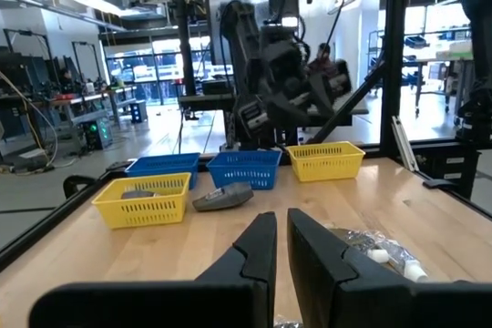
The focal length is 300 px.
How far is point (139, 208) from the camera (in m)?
0.494
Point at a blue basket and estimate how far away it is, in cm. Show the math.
Location: (237, 167)
Opposite edges: (209, 170), (276, 170)
Size in the image = 276 − 209 = 67 px
Physical size ≈ 14.2 cm
Distance = focal length × physical size / size in the image = 300 × 14.2 / 67 = 63.6 cm
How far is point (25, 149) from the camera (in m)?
3.624
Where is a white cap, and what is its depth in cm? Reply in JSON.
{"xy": [411, 268], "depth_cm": 32.7}
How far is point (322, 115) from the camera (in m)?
0.408
